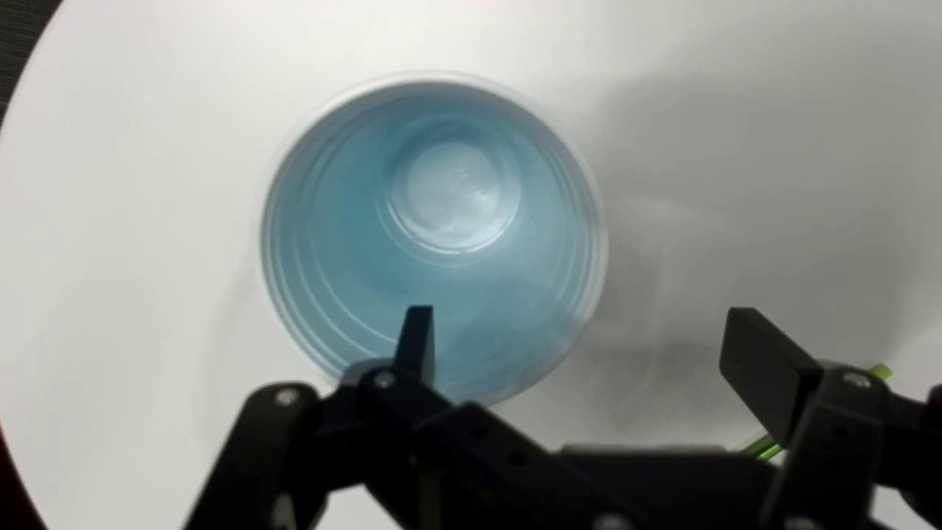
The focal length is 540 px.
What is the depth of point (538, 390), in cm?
29.2
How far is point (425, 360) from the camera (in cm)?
13.1
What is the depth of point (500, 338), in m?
0.186
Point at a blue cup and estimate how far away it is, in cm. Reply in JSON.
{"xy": [433, 207], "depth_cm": 25.2}
